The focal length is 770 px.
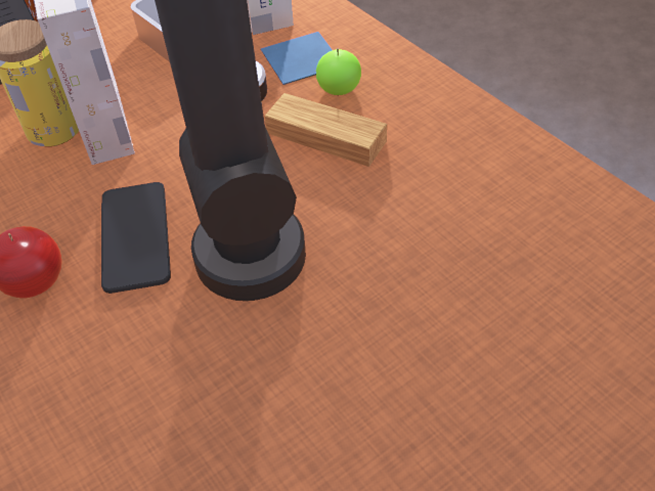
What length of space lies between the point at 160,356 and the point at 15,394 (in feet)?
0.49

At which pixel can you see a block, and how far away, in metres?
[326, 129], 0.956 metres

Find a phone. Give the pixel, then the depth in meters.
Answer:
(134, 237), 0.883 meters

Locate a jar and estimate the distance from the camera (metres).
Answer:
[32, 83], 0.921 metres

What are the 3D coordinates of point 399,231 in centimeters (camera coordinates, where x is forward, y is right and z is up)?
(88.4, 8.2, 1.6)

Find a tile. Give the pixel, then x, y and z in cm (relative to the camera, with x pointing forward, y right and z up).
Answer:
(297, 56), at (110.3, -4.3, 27.1)

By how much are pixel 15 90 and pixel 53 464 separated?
1.538ft

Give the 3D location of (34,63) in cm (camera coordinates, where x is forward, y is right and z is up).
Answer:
(90.5, -35.1, 21.8)

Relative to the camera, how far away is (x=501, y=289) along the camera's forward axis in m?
0.83

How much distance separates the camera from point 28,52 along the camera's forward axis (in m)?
0.90

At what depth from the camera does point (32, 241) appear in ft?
2.63

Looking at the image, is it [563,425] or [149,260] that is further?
[149,260]

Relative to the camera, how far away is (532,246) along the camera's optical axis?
2.831 feet

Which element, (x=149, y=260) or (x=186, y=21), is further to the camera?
(x=149, y=260)

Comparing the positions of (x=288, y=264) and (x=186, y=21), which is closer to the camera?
(x=186, y=21)

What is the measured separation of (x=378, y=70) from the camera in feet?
3.54

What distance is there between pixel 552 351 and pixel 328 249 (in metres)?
0.26

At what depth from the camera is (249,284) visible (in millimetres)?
803

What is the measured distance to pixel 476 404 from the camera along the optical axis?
2.426ft

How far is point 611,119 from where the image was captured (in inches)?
88.32

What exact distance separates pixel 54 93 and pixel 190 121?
0.36 meters
